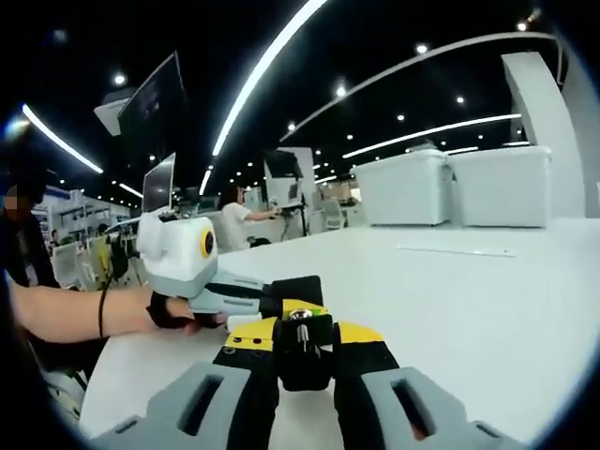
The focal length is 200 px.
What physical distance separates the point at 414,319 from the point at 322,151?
16.585 feet

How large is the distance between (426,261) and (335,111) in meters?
4.078

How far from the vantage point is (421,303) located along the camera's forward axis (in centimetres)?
19.4

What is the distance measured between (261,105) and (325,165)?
2353mm

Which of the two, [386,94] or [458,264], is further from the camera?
[386,94]

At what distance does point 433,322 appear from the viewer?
15.3 cm

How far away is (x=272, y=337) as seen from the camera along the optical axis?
8.0 centimetres

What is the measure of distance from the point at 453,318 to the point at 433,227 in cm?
59.0

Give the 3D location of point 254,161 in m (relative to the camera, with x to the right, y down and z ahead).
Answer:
(-1.374, -1.622, 4.726)

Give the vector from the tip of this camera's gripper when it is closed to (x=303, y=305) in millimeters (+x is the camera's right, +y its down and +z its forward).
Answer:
(-17, 24, 58)

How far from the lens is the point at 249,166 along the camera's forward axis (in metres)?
4.762

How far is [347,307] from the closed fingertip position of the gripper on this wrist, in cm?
11.2

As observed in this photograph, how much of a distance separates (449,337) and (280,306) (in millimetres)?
164

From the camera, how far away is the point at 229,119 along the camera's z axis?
2599 mm

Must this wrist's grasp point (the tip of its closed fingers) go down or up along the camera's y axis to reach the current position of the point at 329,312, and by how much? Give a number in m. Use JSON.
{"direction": "down", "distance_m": 0.050}

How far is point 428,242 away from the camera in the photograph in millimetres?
447

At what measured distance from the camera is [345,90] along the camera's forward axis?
2.688 meters

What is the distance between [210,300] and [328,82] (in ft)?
11.296

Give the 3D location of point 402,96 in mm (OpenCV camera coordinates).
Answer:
(1831, -2518, 2920)

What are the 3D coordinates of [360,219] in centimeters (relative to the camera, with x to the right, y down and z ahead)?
(77.1, -8.2, 287.1)

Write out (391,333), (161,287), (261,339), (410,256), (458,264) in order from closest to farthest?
(261,339) → (161,287) → (391,333) → (458,264) → (410,256)

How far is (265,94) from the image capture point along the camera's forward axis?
2700mm

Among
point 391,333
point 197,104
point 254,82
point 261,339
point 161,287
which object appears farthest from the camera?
point 197,104

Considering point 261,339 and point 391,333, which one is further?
point 391,333

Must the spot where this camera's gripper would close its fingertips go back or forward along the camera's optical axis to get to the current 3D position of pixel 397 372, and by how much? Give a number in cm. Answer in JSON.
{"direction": "back", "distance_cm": 7.7}

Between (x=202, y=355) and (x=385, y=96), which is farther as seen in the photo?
(x=385, y=96)

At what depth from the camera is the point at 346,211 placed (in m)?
3.220
